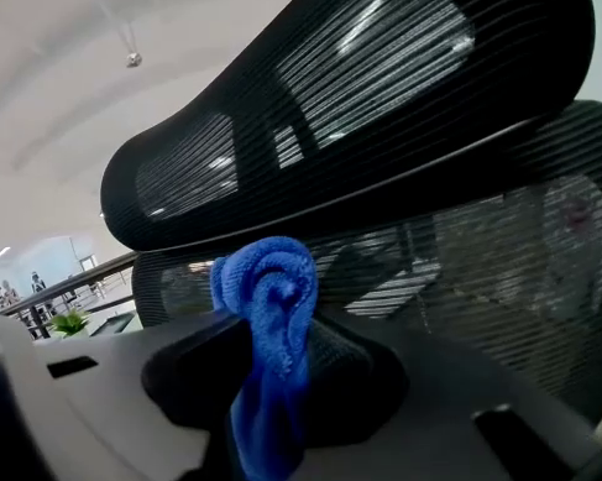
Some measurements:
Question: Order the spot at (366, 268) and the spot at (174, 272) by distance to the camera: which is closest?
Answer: spot at (366, 268)

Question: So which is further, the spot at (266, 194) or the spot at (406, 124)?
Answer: spot at (266, 194)

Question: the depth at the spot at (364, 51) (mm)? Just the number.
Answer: 58

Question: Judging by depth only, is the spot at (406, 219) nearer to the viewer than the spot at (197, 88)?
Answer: yes

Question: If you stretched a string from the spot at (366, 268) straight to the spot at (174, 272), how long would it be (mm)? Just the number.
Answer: 196

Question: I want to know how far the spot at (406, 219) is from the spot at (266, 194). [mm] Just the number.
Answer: 78

